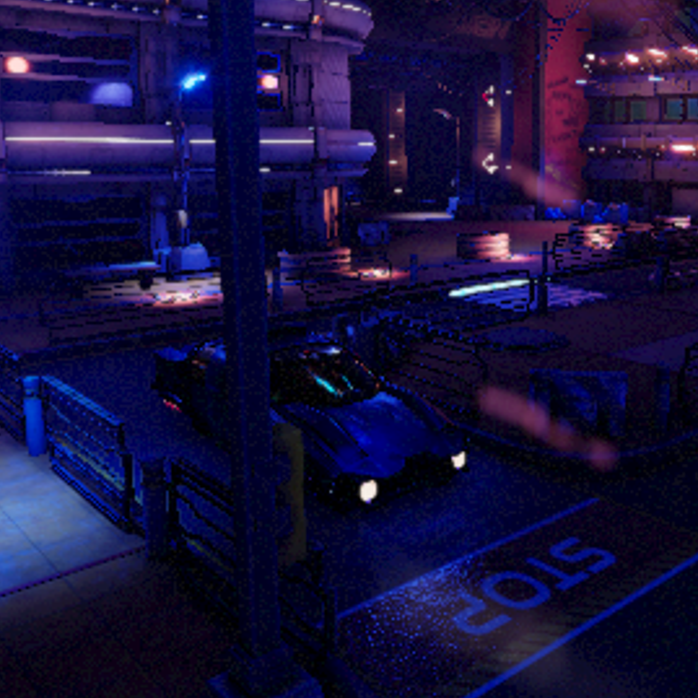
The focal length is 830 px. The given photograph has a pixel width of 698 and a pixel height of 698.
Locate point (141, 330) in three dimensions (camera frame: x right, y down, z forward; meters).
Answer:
(-4.37, -0.50, 20.18)

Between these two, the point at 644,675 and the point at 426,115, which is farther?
the point at 426,115

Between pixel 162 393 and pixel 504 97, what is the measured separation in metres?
36.9

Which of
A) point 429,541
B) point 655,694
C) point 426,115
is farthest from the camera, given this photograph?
point 426,115

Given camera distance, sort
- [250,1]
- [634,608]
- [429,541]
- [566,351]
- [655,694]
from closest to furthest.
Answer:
[250,1]
[655,694]
[634,608]
[429,541]
[566,351]

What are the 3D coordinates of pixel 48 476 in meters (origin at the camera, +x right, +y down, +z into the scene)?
(-3.64, 1.56, 11.92)

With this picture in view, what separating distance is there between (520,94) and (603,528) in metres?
39.6

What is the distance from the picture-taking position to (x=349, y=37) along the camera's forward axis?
29.8m

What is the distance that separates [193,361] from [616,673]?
740 centimetres

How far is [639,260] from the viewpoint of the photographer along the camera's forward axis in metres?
29.3

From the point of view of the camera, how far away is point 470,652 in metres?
7.55

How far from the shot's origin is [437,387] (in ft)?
48.5

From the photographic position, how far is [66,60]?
84.3 feet

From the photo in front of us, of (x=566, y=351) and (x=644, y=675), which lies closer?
(x=644, y=675)

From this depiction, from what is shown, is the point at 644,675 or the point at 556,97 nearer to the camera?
the point at 644,675

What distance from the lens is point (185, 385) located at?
12551 millimetres

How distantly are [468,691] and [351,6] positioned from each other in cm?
2671

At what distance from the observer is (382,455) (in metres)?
9.77

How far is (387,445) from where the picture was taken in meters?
9.93

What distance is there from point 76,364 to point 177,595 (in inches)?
415

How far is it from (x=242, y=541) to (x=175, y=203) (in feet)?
76.8

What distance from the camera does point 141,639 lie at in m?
7.98

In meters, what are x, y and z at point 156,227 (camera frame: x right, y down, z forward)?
(-5.64, -3.92, 27.70)
